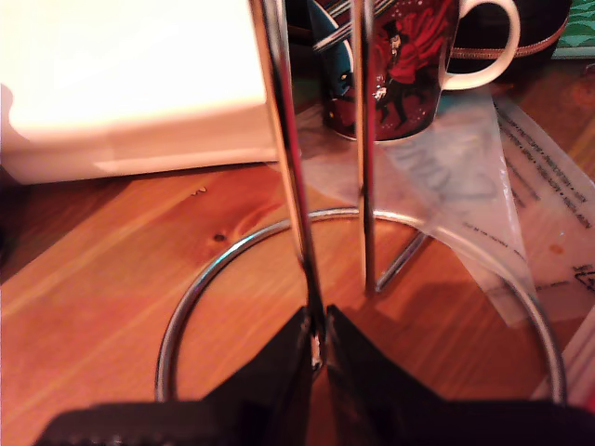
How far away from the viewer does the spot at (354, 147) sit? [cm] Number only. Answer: 23.8
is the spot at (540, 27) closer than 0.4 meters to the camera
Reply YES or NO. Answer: YES
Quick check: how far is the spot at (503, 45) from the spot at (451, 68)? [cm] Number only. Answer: 3.0
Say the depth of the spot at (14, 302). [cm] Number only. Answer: 18.2
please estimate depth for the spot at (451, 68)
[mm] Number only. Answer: 260
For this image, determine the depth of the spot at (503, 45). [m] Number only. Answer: 0.245
